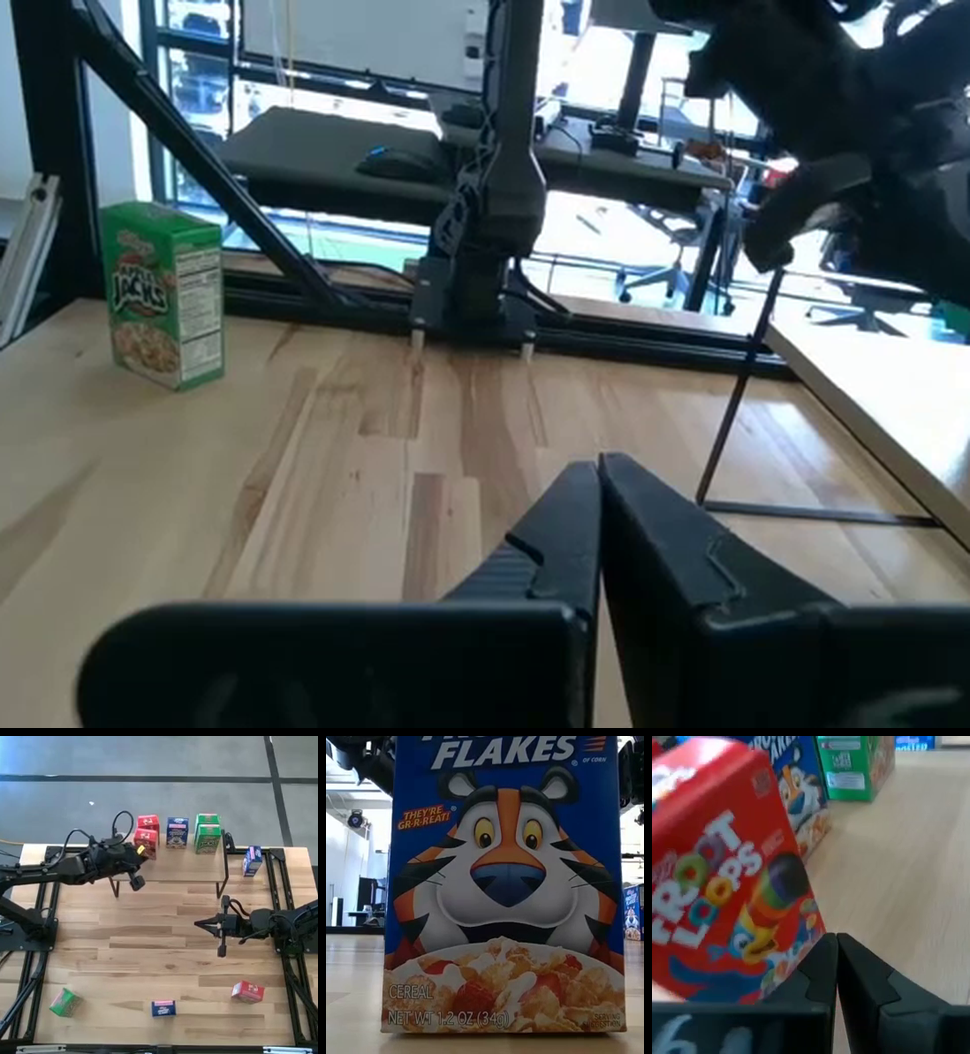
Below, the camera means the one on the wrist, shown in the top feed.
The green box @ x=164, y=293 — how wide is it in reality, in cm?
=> Somewhere near 9 cm.
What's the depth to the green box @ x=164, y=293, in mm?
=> The depth is 454 mm.
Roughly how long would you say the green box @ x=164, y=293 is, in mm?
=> Probably 131 mm.
